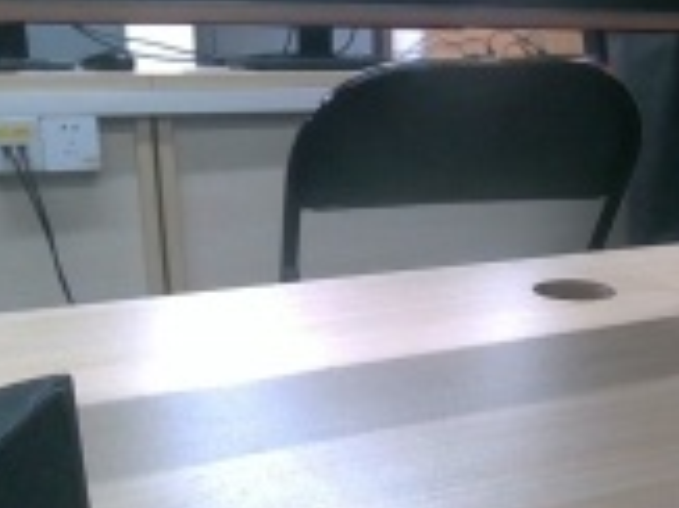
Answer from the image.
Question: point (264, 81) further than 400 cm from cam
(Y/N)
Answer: N.

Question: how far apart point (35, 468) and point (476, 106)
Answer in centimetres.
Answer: 101.2 cm.

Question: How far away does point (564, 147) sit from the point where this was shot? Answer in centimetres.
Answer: 112.7 cm.

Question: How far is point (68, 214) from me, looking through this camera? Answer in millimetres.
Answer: 1577 mm.

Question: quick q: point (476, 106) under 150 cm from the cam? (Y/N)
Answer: Y.

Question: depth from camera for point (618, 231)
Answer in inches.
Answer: 67.6 in.

